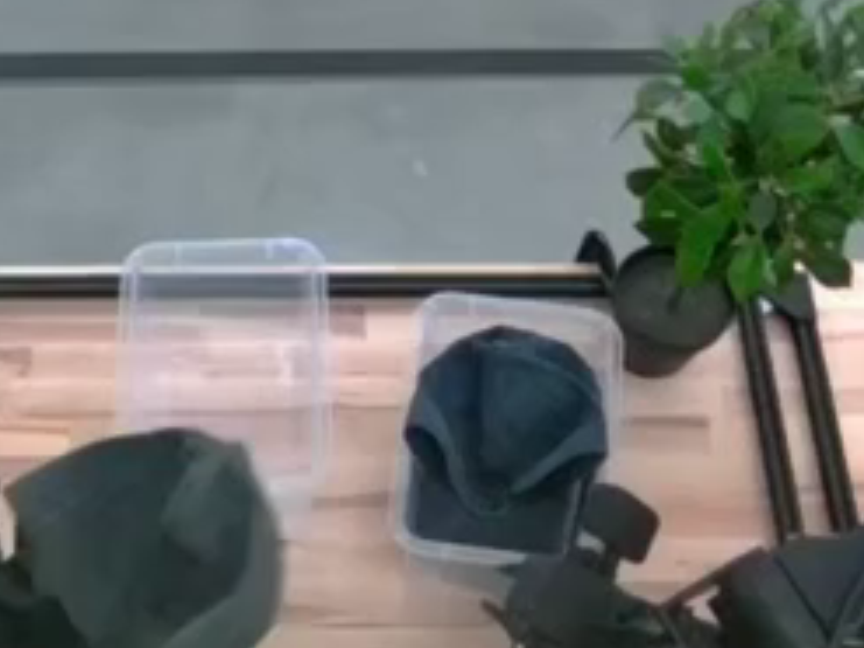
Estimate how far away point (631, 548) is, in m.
0.78
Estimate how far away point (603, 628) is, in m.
0.72
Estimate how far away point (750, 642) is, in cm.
63.4
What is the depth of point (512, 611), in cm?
72.1
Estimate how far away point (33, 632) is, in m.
0.64
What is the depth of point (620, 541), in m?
0.77
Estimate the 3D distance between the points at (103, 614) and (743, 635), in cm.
36.5
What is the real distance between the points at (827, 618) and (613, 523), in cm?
16.9
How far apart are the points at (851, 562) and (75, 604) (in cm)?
44.2
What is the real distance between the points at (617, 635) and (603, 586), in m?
0.03
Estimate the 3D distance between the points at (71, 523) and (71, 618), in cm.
11.6
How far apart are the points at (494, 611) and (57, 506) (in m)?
0.33
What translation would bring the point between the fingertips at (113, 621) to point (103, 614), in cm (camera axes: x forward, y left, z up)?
-0.3, 0.5, 0.4
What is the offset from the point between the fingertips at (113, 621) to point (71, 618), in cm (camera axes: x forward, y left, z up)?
-0.4, 2.3, 0.3
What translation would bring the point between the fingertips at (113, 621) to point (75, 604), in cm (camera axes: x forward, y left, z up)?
0.2, 2.2, 1.0
